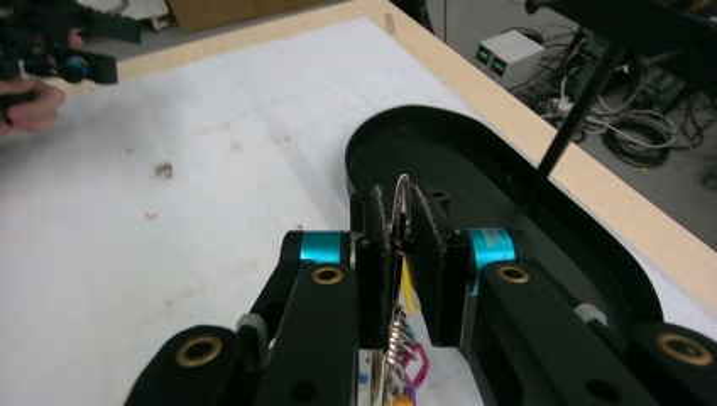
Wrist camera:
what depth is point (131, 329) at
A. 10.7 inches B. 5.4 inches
A. 10.7 inches
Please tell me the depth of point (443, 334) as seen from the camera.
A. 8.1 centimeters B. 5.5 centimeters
A. 8.1 centimeters
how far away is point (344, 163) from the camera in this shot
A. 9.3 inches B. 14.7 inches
B. 14.7 inches
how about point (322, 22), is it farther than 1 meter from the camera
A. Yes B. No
B. No
